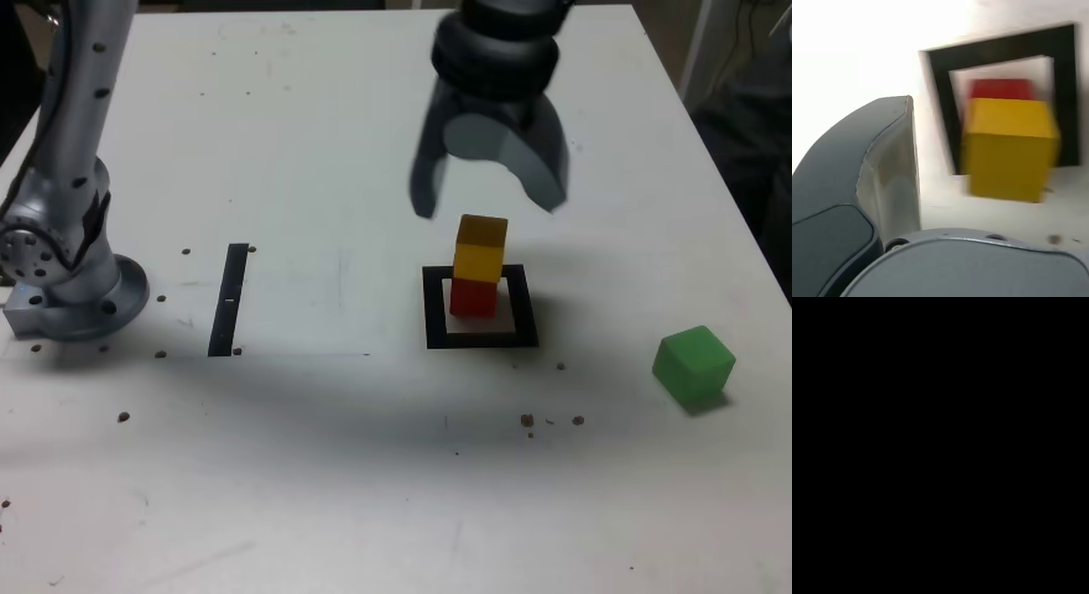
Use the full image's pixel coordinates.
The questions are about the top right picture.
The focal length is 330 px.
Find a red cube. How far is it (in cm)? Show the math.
Pixel: (1000, 88)
Endpoints: (970, 88), (1033, 89)
Apparent size = √((1033 - 970)² + (89 - 88)²) = 63 px
Real size ≈ 4.1 cm
Depth = focal length × real size / apparent size = 330 × 4.1 / 63 = 21.5 cm
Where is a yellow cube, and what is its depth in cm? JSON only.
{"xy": [1010, 149], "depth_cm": 15.7}
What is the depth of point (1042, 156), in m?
0.155
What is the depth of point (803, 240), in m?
0.068
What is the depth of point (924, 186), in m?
0.285
